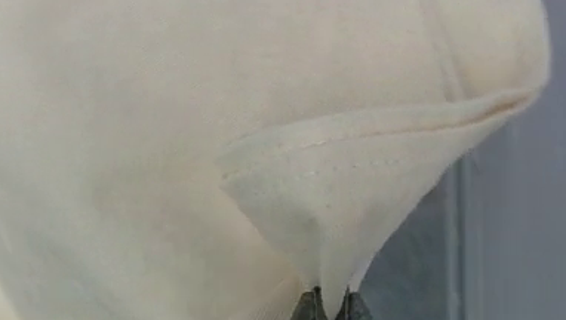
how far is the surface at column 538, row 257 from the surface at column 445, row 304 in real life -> The segment joining the surface at column 445, row 304 and the surface at column 538, row 257 has a length of 2.5 inches.
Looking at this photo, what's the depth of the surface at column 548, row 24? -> Looking through the camera, the surface at column 548, row 24 is about 15.3 inches away.
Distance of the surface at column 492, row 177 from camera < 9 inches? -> No.
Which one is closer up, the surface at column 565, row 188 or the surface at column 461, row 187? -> Checking the surface at column 565, row 188 against the surface at column 461, row 187, the one with less depth is the surface at column 565, row 188.
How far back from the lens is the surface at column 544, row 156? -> The surface at column 544, row 156 is at a depth of 14.8 inches.
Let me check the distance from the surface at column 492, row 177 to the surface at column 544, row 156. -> Taking depth into account, the surface at column 492, row 177 and the surface at column 544, row 156 are 2.0 inches apart.
